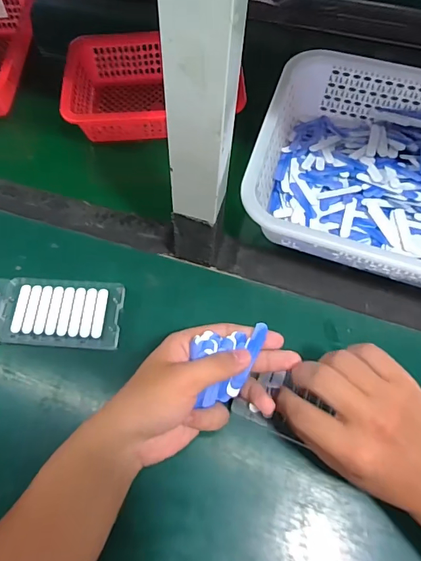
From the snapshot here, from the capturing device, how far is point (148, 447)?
0.337 metres

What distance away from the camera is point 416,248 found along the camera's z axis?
46.0cm

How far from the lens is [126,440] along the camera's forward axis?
327 millimetres

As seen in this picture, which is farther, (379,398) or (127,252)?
(127,252)

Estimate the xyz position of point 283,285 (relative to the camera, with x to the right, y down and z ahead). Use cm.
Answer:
(7.6, 0.1, 46.7)

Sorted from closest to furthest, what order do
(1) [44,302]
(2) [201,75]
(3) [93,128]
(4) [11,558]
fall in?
(2) [201,75], (4) [11,558], (1) [44,302], (3) [93,128]

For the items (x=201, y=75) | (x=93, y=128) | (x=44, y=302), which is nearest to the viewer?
(x=201, y=75)

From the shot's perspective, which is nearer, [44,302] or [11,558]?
[11,558]

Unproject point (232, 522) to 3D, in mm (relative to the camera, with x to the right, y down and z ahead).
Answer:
(16, 201, 384)

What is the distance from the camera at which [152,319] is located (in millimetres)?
448

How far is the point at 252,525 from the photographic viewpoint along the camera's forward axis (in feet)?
1.263

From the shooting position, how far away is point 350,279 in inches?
18.49

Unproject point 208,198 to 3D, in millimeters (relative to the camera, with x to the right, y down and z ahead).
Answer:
(-3, -70, 351)

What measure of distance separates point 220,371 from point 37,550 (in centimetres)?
17.5

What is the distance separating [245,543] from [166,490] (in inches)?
3.06

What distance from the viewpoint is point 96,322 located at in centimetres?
43.2

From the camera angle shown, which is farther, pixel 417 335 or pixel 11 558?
pixel 417 335

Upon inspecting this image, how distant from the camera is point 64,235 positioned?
19.17 inches

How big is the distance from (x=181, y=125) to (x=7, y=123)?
44.8 cm

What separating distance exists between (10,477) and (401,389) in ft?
1.113

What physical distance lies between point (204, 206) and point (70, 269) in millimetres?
192

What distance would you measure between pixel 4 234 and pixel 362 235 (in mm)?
411

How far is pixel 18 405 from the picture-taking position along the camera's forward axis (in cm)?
41.3
